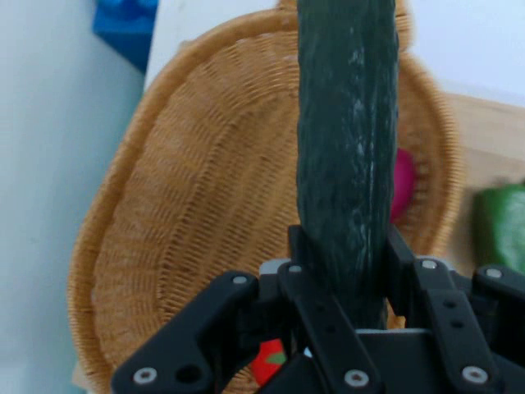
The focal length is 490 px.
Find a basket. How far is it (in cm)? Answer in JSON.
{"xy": [181, 213], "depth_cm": 46.1}
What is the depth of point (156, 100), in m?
0.42
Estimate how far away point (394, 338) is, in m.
0.12
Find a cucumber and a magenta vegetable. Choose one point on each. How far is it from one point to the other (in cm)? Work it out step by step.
Cucumber: pixel (349, 148), depth: about 16.4 cm
Magenta vegetable: pixel (402, 185), depth: about 38.8 cm
Gap in the image plane: about 8.1 cm
Depth gap = 38.8 - 16.4 = 22.4 cm
Straight-line distance = sqrt(gap in the image plane^2 + depth gap^2) = sqrt(8.1^2 + 22.4^2) = 23.8 cm
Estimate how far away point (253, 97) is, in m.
0.46
